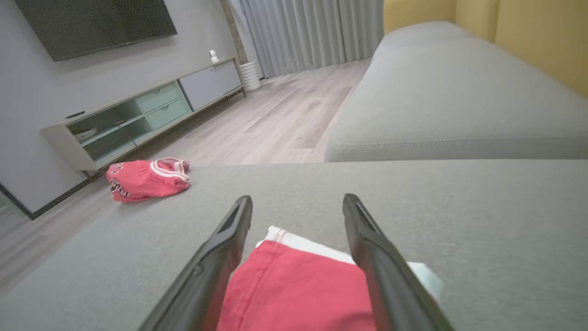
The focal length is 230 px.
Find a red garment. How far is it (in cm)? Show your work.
Location: (144, 179)
Edges: (111, 184), (185, 174)
Apparent size = sqrt((185 - 111)**2 + (184 - 174)**2) = 75 px
Actual size ~ 15.5 cm
Distance = focal length * actual size / apparent size = 230 * 15.5 / 75 = 47.5 cm
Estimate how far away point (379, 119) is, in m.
0.544
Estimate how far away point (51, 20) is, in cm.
149.3
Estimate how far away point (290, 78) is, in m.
3.416
